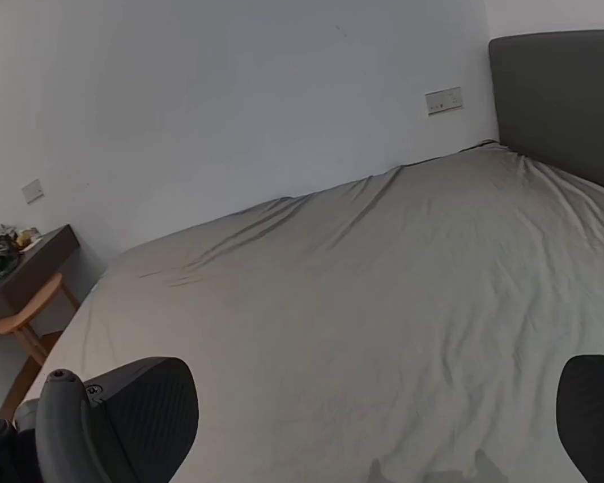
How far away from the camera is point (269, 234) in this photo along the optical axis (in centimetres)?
118.6

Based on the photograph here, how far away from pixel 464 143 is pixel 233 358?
1317 millimetres

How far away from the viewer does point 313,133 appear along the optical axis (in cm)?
131.2

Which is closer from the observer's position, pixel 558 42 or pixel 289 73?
pixel 558 42

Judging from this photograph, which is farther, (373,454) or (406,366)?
(406,366)

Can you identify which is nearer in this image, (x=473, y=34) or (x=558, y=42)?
(x=558, y=42)

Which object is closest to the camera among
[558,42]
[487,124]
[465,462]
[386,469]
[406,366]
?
[465,462]

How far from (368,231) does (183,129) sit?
0.910 meters

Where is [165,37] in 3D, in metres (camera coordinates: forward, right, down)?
(1.108, -0.625, -0.809)

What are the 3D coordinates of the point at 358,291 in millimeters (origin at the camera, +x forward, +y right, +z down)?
(758, 131, 122)

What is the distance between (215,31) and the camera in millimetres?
1106

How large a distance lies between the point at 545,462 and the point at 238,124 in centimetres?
141.4

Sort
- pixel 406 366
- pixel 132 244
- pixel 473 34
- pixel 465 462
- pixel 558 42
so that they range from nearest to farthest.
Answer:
pixel 465 462 → pixel 406 366 → pixel 558 42 → pixel 473 34 → pixel 132 244

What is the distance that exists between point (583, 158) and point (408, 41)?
2.777ft

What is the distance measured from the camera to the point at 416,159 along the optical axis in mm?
1362

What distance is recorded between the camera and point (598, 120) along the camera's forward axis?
60.0cm

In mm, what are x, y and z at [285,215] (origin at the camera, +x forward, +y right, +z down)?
(1284, -68, -102)

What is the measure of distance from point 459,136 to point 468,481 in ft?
4.529

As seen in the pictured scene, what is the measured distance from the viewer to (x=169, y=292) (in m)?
1.054

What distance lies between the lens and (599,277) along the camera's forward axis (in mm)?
473

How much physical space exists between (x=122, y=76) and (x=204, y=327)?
1120 mm

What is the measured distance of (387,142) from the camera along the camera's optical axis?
4.351ft

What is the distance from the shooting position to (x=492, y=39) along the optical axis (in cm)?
101.4
